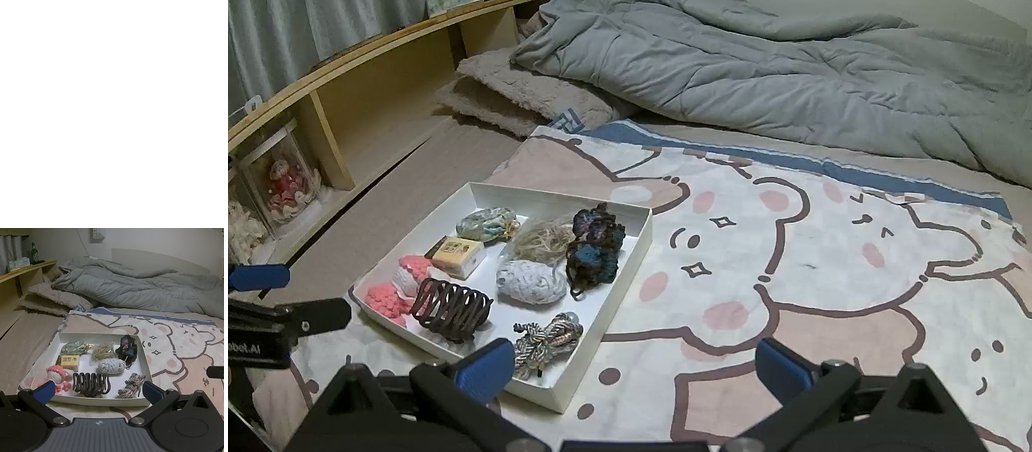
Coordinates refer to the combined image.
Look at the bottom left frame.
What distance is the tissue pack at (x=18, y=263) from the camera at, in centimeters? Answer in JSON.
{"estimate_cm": 70.5}
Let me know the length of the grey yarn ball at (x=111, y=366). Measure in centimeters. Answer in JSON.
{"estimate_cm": 8.2}
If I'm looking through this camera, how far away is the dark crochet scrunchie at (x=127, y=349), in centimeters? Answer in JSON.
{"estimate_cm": 42.1}
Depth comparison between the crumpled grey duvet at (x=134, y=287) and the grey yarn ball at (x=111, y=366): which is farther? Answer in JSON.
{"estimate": "crumpled grey duvet"}
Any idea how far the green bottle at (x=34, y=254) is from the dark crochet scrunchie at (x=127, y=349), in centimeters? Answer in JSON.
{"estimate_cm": 128.8}
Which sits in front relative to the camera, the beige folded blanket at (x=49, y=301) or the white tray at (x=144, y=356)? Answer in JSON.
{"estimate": "white tray"}
